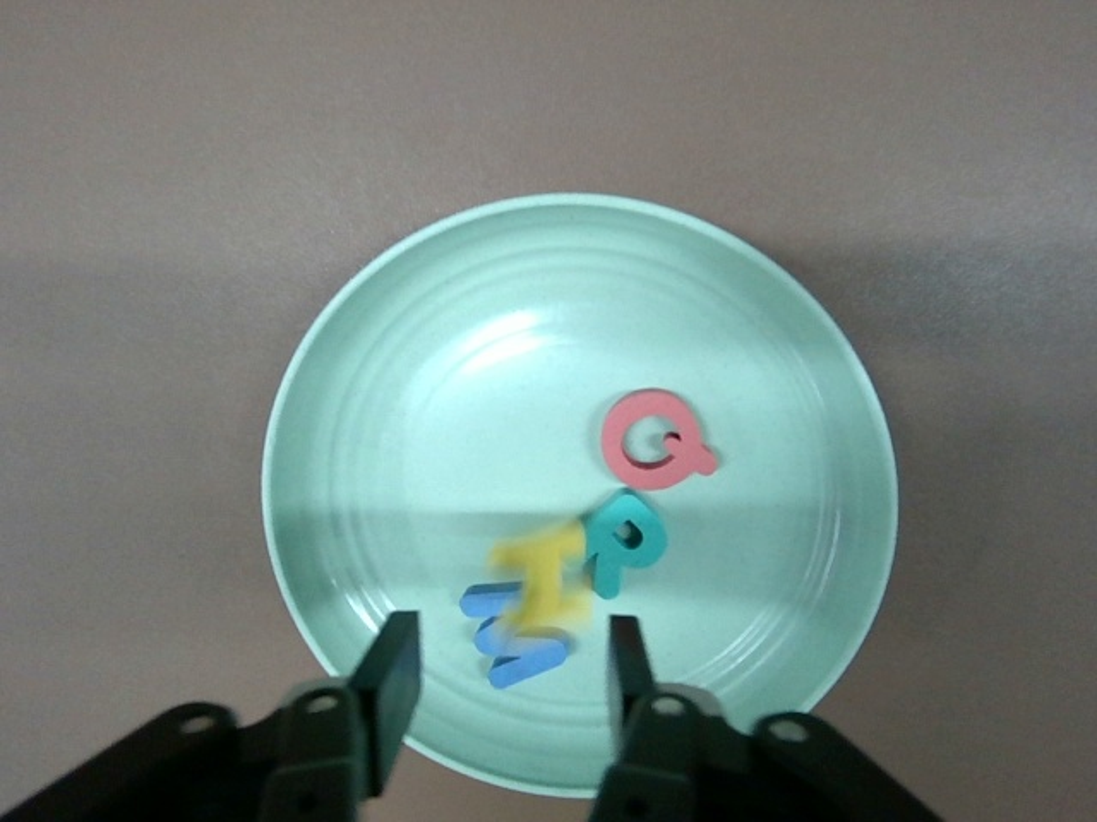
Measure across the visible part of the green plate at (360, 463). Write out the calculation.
True span ≈ 19.7 cm
Opposite edges: (285, 601), (864, 370)
Apparent span = sqrt((864 - 285)^2 + (601 - 370)^2) = 623 px
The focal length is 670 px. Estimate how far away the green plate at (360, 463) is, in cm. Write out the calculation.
Depth = focal length * true span / apparent span = 670 * 19.7 / 623 = 21.2 cm
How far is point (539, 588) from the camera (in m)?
0.237
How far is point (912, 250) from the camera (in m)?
0.209
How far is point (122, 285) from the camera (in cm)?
23.4
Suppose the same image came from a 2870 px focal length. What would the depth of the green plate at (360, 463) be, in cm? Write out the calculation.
Depth = focal length * true span / apparent span = 2870 * 19.7 / 623 = 90.8 cm
